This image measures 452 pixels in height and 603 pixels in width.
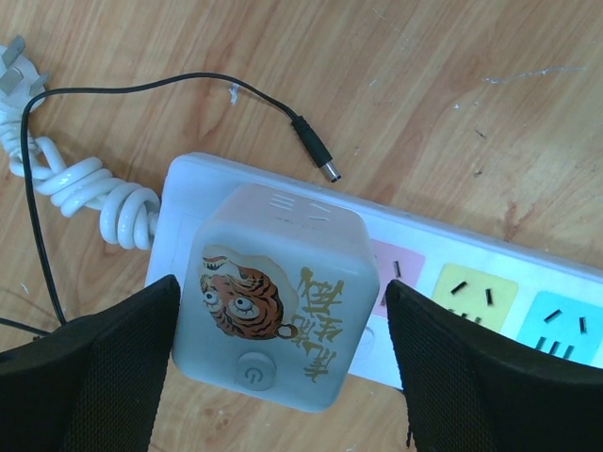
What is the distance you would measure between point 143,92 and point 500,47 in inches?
6.71

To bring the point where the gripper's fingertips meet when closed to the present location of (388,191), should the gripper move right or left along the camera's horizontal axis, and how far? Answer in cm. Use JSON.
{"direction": "right", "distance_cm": 5.1}

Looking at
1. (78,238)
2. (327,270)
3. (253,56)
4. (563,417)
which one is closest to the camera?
(563,417)

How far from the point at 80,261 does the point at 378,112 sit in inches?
7.02

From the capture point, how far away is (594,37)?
185 mm

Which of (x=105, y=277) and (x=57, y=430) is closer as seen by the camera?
(x=57, y=430)

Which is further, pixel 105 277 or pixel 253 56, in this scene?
pixel 105 277

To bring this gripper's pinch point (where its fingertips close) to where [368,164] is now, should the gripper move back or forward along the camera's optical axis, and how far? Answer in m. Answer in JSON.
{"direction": "forward", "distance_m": 0.052}

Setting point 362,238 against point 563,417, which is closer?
point 563,417

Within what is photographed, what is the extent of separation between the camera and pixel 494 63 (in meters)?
0.19

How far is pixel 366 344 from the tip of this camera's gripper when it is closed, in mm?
62

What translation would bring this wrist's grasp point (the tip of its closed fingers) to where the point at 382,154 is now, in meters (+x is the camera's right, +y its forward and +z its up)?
(0.047, 0.051, 0.055)

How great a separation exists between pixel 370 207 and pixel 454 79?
7.3 centimetres

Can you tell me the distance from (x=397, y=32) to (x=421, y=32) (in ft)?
0.04

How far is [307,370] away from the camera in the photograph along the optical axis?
0.409 ft

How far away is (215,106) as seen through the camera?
0.657ft

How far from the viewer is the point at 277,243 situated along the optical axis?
0.12 m

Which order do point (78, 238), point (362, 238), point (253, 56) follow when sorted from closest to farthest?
point (362, 238), point (253, 56), point (78, 238)

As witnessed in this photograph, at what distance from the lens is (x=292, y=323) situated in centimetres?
12.0

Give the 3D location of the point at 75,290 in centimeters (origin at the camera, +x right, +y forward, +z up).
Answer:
(-12.9, 22.5, -3.7)

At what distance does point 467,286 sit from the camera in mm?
179

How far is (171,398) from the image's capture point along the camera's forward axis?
0.23 meters

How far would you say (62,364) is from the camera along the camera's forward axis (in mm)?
68

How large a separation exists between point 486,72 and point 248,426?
0.740ft

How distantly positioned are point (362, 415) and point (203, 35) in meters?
0.22

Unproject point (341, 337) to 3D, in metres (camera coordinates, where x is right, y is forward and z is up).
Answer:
(0.012, 0.120, -0.033)

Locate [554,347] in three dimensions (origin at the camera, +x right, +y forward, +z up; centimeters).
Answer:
(11.1, 18.2, -5.3)
